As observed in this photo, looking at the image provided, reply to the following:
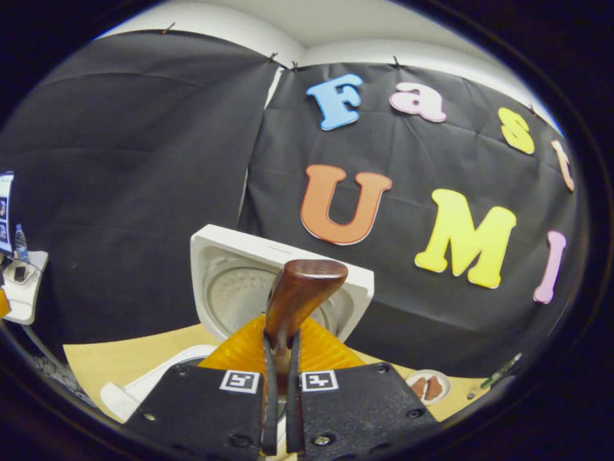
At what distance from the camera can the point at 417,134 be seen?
615mm

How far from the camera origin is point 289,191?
2.511ft

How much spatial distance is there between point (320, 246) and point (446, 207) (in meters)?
0.48

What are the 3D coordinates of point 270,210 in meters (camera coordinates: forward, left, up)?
(0.783, 0.140, 0.088)

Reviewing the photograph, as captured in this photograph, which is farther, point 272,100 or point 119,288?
point 272,100

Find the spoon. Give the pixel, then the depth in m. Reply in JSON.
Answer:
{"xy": [302, 291], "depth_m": 0.084}

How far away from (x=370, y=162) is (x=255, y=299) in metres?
0.66

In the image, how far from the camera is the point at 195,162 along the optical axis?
70.7cm

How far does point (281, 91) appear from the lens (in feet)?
2.43

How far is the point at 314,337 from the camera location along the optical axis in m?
0.11

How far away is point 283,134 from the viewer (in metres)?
0.75

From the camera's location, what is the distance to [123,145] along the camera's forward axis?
18.66 inches

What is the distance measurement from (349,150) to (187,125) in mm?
670

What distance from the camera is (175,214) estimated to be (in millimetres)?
716

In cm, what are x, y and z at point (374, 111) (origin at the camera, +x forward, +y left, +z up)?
(68.1, -29.6, 54.4)

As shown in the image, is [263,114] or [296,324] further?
[263,114]

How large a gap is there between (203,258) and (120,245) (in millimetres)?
703

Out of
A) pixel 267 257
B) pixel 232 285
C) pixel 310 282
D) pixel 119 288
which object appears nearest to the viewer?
pixel 310 282
